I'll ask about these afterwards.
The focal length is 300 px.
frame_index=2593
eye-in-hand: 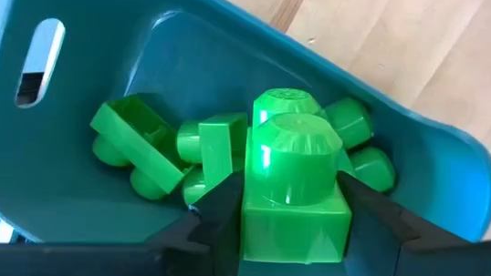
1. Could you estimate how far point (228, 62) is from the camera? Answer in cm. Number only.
18.4
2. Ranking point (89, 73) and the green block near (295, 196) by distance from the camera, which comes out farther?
point (89, 73)
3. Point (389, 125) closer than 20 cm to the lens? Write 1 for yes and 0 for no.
1
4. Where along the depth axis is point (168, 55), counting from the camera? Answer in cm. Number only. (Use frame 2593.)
19.1
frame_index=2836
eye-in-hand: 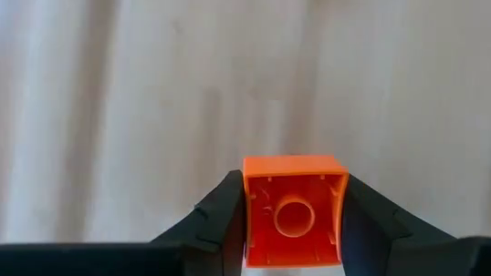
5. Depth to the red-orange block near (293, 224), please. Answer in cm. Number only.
8.9
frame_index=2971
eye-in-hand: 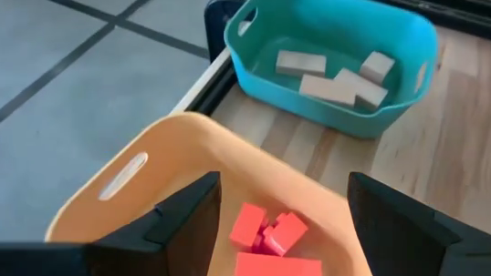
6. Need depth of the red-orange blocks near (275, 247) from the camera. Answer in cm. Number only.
23.0
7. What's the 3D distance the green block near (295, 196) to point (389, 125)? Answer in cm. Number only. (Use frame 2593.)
10.5
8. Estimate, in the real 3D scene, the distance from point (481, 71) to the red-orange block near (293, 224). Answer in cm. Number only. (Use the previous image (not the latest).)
11.5
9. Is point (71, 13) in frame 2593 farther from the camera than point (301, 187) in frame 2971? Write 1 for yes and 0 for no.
0
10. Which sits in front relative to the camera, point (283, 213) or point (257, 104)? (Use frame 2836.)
point (283, 213)
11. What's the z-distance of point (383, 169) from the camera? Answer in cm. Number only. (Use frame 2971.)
29.8
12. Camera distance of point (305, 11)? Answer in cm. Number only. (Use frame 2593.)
17.0
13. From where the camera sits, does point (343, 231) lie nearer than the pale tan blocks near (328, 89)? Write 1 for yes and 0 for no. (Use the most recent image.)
1
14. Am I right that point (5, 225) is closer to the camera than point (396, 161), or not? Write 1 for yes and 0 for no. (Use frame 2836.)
0
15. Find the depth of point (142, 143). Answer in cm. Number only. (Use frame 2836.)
14.7
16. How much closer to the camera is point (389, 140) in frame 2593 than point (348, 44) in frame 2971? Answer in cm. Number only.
21.5
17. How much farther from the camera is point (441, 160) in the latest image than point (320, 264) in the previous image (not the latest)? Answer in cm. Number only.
21.3
